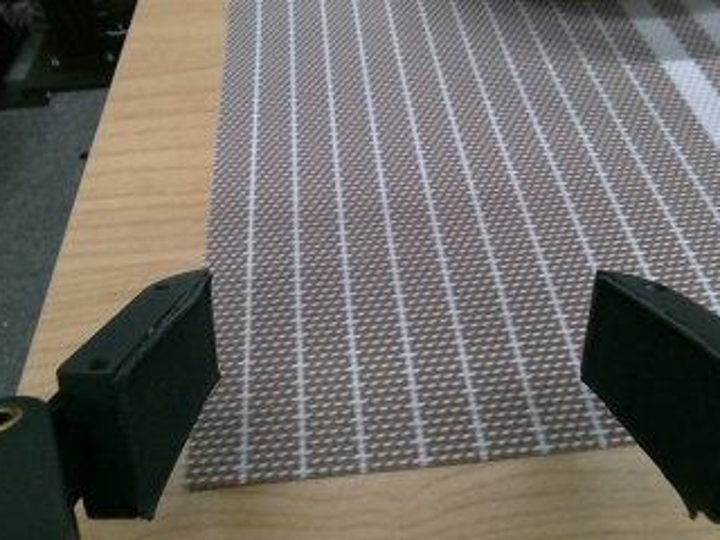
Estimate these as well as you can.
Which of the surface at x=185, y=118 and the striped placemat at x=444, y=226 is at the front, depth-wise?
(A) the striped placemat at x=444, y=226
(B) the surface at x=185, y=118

A

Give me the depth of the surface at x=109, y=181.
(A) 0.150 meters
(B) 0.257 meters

A

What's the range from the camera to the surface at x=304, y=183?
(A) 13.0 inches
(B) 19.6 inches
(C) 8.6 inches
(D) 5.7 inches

D

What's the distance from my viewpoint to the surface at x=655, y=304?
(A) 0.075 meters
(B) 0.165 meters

A

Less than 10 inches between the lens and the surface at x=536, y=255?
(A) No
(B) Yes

B

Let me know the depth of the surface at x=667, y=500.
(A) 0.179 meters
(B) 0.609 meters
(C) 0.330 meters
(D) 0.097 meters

D

